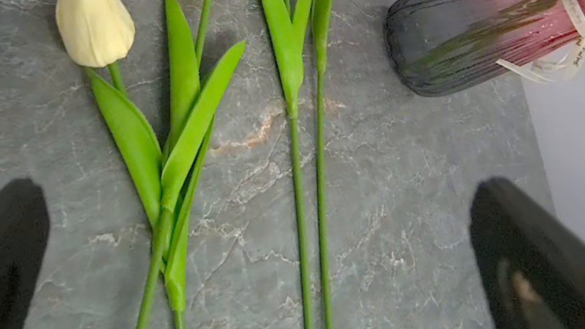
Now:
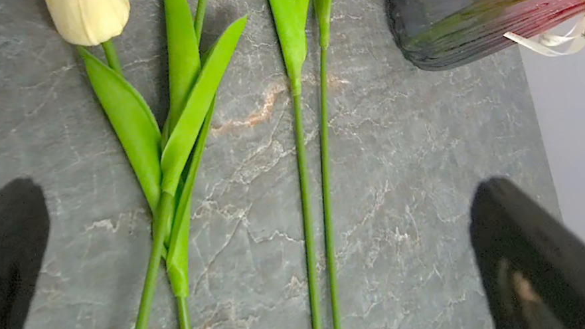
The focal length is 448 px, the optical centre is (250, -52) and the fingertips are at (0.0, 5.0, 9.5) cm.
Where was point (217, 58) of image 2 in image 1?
[216, 80]
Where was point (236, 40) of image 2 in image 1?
[235, 63]
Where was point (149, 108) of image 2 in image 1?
[151, 127]
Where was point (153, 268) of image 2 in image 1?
[152, 282]
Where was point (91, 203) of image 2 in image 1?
[95, 217]
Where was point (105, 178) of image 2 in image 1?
[108, 193]
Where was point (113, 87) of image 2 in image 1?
[118, 106]
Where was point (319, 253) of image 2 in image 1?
[314, 275]
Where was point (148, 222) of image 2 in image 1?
[148, 237]
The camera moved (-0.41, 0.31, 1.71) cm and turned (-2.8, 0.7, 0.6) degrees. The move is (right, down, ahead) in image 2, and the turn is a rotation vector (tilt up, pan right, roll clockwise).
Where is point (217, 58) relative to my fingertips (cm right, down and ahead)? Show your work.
In image 1: (216, 80)
Lens distortion: small
Without the rotation = (216, 80) rotated by (2.8, -0.7, -0.6) degrees = (212, 57)
Shift in x = 212 - 217 = -5 px, too small to triangulate
Estimated depth ≈ 26.0 cm
Right of the camera ≈ -1.9 cm
Down from the camera ≈ 6.0 cm
From the fingertips = (right, down, depth) - fingertips = (-1.9, 6.0, 26.0) - (0.0, 5.0, 9.5) = (-1.9, 1.0, 16.5) cm
Between the fingers? no
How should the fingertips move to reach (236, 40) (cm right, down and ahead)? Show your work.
In image 1: (235, 63)
Lens distortion: small
Without the rotation = (235, 63) rotated by (2.8, -0.7, -0.6) degrees = (231, 40)
Shift in x = 231 - 236 = -5 px, too small to triangulate
Estimated depth ≈ 27.9 cm
Right of the camera ≈ -0.9 cm
Down from the camera ≈ 5.3 cm
From the fingertips = (right, down, depth) - fingertips = (-0.9, 5.3, 27.9) - (0.0, 5.0, 9.5) = (-0.9, 0.3, 18.4) cm
Between the fingers? no
